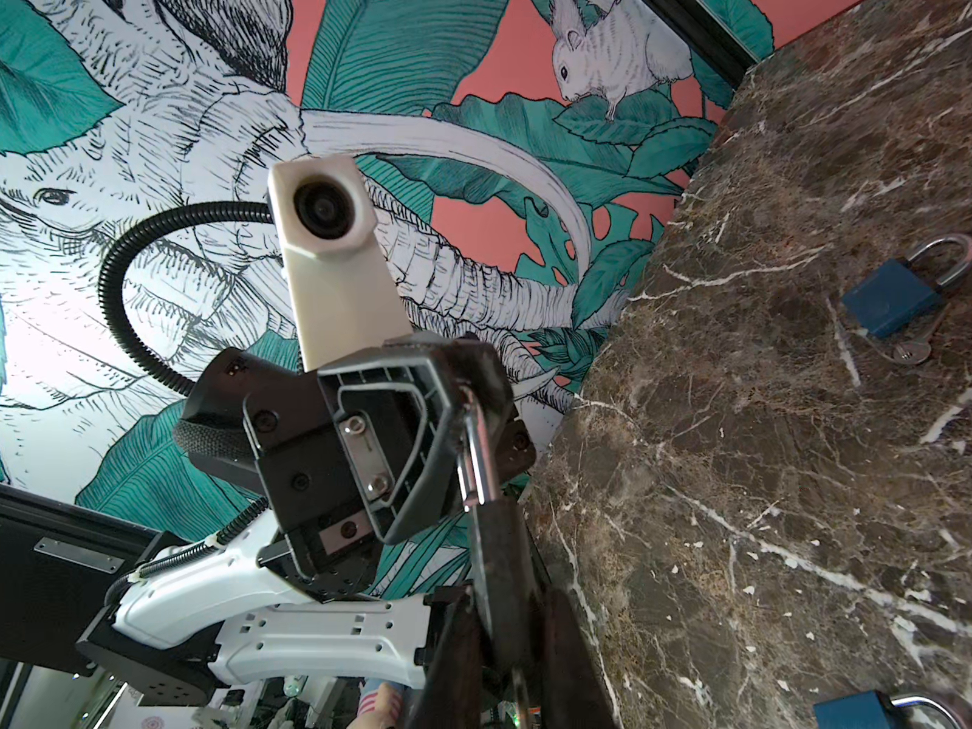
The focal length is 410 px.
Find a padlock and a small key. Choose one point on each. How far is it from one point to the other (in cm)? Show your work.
Padlock: at (893, 294), depth ≈ 28.1 cm
Small key: at (909, 353), depth ≈ 26.9 cm
Difference in the image plane ≈ 3.8 cm
Depth difference = 28.1 - 26.9 = 1.2 cm
Distance = √(difference in the image plane² + depth difference²) = √(3.8² + 1.2²) = 4.0 cm
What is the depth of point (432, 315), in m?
0.632
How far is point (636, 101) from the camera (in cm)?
62.8
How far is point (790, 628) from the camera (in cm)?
26.6
